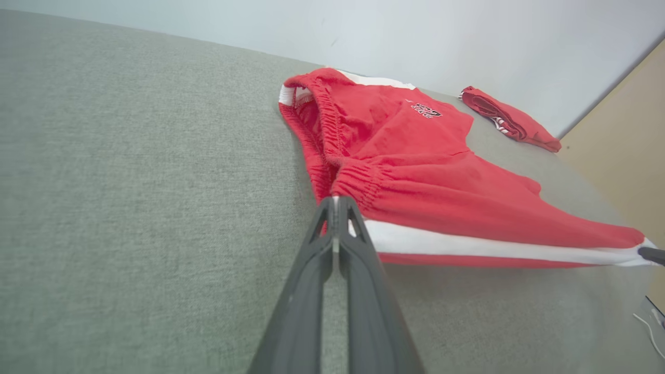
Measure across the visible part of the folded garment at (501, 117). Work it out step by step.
Physical span ≈ 24.6 cm
Endpoints: (459, 95), (560, 148)
Span in the image = √((560 − 459)² + (148 − 95)²) = 114 px
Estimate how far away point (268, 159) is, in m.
0.210
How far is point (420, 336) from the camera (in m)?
0.168
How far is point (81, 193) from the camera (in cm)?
14.3
